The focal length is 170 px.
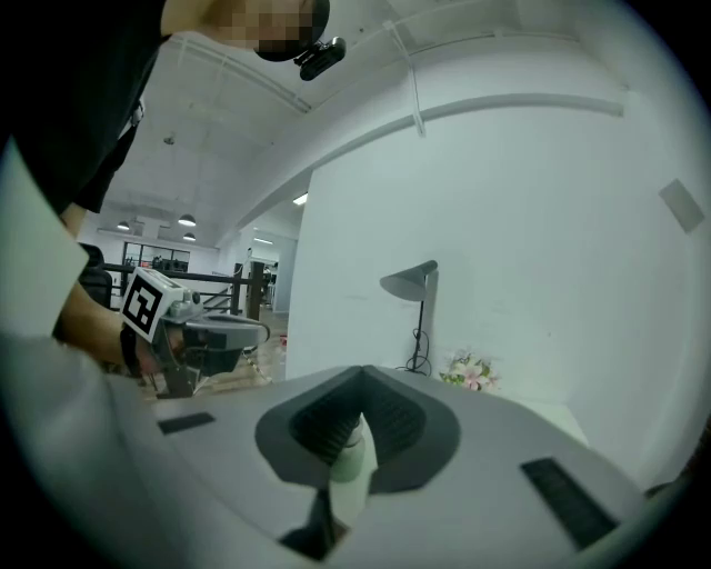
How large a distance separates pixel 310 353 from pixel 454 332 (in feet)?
3.106

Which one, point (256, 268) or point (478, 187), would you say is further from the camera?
point (256, 268)

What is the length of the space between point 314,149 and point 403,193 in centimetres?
113.2

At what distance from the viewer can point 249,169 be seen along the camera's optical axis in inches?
105.50

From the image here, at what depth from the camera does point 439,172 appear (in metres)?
0.667

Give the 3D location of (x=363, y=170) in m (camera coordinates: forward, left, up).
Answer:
(0.955, -0.007, 0.729)

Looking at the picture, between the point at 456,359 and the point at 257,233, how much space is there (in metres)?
4.919

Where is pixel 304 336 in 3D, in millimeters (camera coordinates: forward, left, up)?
(1161, 423, -383)

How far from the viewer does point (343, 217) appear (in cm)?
101.6

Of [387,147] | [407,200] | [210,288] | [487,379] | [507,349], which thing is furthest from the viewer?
[210,288]

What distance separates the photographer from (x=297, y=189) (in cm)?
165.7

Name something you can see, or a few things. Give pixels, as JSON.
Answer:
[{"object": "bottle", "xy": [350, 459]}]

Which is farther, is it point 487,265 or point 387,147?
point 387,147

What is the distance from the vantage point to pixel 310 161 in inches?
50.20

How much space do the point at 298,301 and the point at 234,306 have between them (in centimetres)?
174.4

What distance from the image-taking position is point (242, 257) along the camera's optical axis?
10.924 feet

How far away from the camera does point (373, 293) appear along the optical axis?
835 mm

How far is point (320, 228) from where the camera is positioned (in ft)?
3.789
